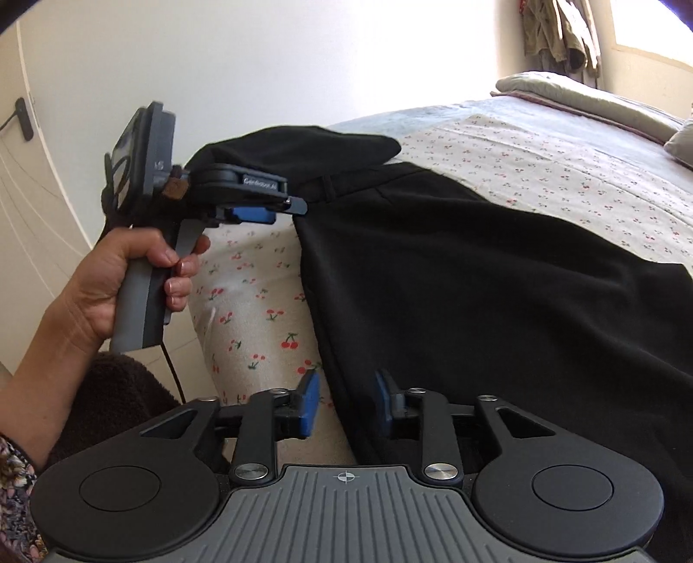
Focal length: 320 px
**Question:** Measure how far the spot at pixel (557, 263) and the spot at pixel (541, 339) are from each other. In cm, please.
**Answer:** Approximately 9.4cm.

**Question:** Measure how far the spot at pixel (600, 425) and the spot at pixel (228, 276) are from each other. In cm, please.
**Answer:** Approximately 32.3cm.

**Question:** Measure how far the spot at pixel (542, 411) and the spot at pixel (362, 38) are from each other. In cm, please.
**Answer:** Approximately 161.9cm.

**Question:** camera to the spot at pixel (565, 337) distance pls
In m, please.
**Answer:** Approximately 0.151m.

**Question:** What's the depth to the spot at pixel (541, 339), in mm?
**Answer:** Approximately 156mm.

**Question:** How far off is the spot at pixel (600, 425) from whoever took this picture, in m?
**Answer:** Approximately 0.115m.

